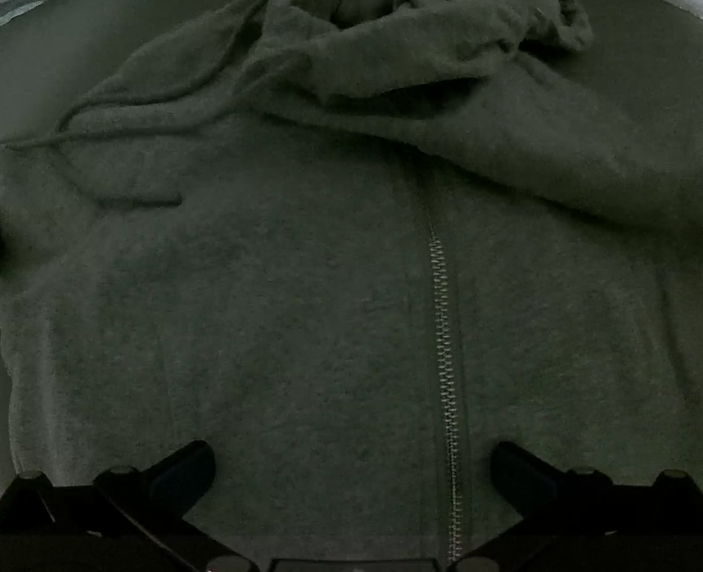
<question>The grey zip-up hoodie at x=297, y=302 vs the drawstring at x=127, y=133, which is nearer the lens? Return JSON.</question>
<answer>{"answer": "grey zip-up hoodie"}</answer>
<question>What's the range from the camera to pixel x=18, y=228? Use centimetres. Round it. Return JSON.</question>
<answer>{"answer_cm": 17}</answer>
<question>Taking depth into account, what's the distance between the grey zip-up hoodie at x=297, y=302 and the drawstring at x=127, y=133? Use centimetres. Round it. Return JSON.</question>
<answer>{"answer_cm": 14}</answer>
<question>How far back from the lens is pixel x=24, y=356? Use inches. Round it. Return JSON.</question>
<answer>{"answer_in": 6}</answer>
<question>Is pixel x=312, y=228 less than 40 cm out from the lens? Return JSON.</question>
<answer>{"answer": true}</answer>
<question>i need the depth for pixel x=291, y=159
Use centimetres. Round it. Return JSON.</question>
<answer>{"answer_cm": 18}</answer>
